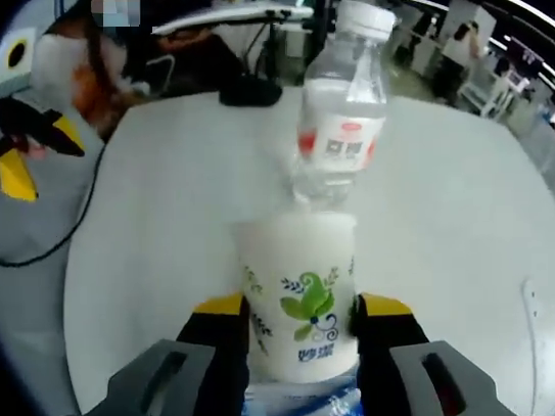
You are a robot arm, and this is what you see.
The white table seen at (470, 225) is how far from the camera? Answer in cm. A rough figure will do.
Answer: About 20 centimetres.
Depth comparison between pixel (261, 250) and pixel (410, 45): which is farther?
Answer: Pixel (410, 45).
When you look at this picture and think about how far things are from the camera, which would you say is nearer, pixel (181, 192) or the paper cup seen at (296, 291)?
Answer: The paper cup seen at (296, 291).
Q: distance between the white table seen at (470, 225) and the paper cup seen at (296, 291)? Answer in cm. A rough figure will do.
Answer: About 27 centimetres.
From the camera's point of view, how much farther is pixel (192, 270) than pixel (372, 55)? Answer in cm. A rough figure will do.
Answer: About 8 centimetres.
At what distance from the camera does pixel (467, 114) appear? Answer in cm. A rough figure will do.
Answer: About 40 centimetres.
